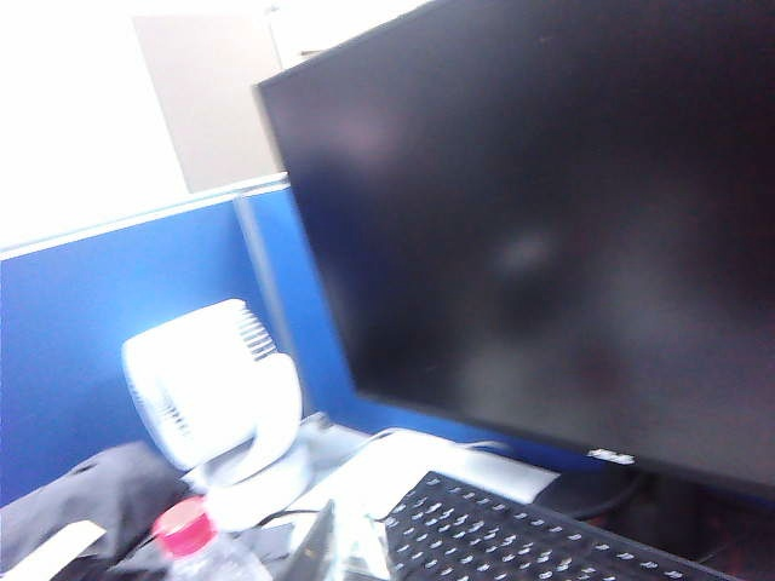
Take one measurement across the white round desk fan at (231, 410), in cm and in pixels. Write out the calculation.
Real size ≈ 22.0 cm
Opposite edges: (161, 448), (297, 375)
Size in pixels = √((297 - 161)² + (448 - 375)²) = 154 px
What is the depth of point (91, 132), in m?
1.64
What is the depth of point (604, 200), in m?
0.35
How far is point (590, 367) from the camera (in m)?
0.41
